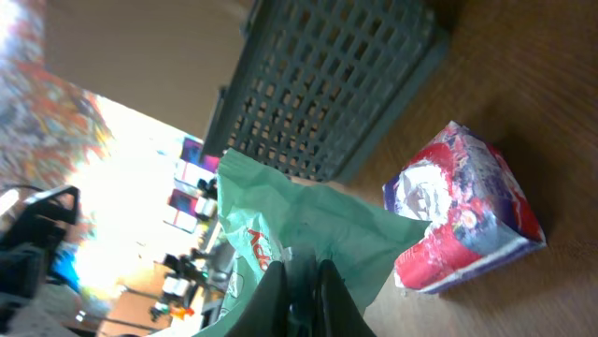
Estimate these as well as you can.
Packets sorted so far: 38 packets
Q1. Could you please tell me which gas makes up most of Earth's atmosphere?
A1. Nitrogen makes up most of Earth's atmosphere.

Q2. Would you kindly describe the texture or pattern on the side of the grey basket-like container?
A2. Its side has a regular grid of small holes.

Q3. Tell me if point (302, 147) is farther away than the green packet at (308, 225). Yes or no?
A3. Yes

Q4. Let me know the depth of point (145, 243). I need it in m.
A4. 3.387 meters

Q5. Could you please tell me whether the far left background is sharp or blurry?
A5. The far left background is blurry.

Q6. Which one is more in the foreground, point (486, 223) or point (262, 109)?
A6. Point (486, 223)

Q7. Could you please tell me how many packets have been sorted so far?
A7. So far, 38 packets have been sorted.

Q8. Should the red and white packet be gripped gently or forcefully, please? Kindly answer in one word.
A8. Gently

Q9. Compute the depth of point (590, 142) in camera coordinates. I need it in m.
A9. 0.230 meters

